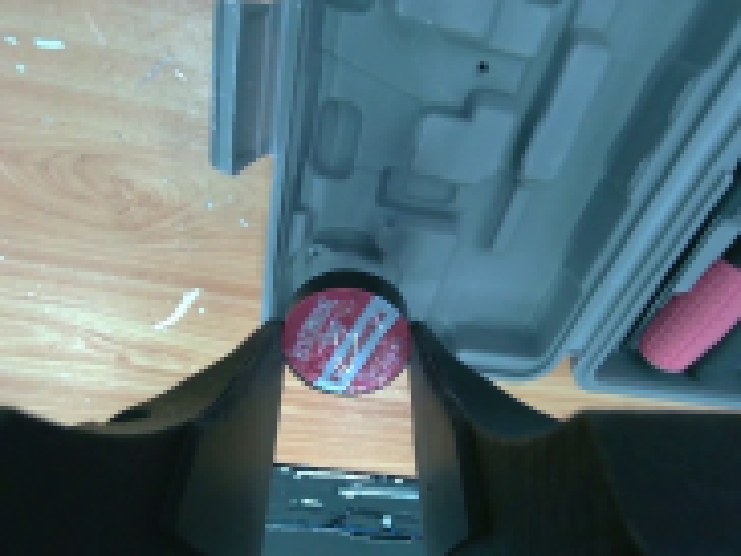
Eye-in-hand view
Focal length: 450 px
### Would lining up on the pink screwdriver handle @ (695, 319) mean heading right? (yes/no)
Yes

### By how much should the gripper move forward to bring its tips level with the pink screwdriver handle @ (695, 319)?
1.8 cm

